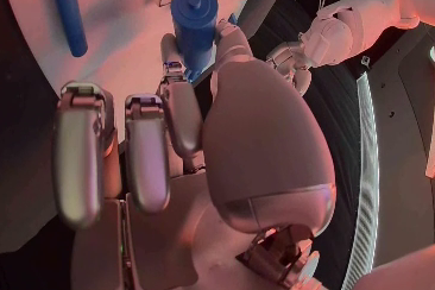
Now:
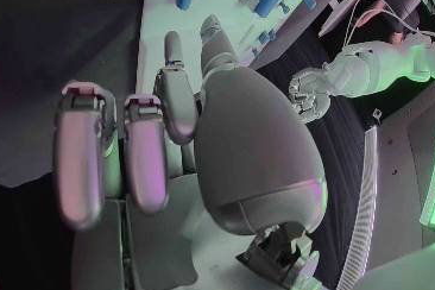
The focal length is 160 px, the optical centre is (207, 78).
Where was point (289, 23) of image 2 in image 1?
[252, 0]
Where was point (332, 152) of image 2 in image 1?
[326, 111]
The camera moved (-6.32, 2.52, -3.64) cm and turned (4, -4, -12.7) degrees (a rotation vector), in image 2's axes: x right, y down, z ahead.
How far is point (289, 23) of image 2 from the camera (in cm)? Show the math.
Match in image 1: (252, 0)
Lens distortion: too large to triangulate
Depth by eye ≈ 45.8 cm
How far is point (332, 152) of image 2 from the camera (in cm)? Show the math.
Match in image 1: (326, 111)
Lens distortion: too large to triangulate
Depth by eye ≈ 129.1 cm
